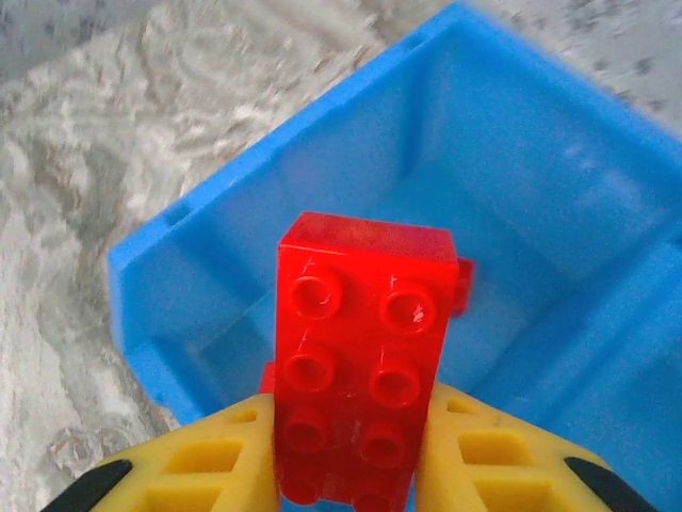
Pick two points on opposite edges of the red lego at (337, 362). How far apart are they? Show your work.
True size ≈ 3.0 cm
Edge pixels: (276, 354), (435, 375)
Size in the image = √((435 − 276)² + (375 − 354)²) = 160 px
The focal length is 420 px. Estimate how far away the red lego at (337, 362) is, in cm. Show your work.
Distance = focal length × true size ÷ size in the image = 420 × 3.0 ÷ 160 = 7.9 cm
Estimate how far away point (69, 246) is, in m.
0.294
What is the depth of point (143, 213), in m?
0.301
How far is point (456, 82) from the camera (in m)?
0.220
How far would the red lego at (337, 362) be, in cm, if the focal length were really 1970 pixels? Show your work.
Distance = focal length × true size ÷ size in the image = 1970 × 3.0 ÷ 160 = 36.9 cm
